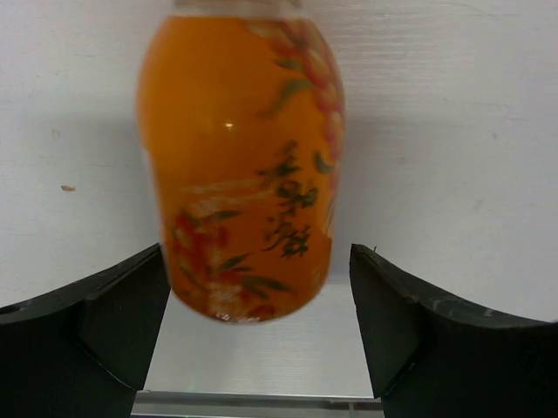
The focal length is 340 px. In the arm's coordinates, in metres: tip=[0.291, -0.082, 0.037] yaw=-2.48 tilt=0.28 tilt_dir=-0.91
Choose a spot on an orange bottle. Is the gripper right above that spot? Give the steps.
Orange bottle: at (241, 104)
Spot straight below the gripper: (260, 250)
Gap right in the picture ≈ -0.002 m
Gap up in the picture ≈ 0.072 m
Picture right, in the arm's axes = (cos(yaw), sin(yaw)) = (cos(-2.48), sin(-2.48)) = (-0.789, -0.614)
Picture up, in the arm's axes = (-sin(yaw), cos(yaw)) = (0.614, -0.789)
Move = gap right × picture right + gap up × picture up = -0.002 × (-0.789, -0.614) + 0.072 × (0.614, -0.789) = (0.046, -0.056) m
New position = tip + move = (0.291, -0.082) + (0.046, -0.056) = (0.337, -0.138) m
Length of the move = √(0.046² + (-0.056)²) = 0.072 m
Lined up (within 0.02 m)? 0.072 ≥ 0.02, so no
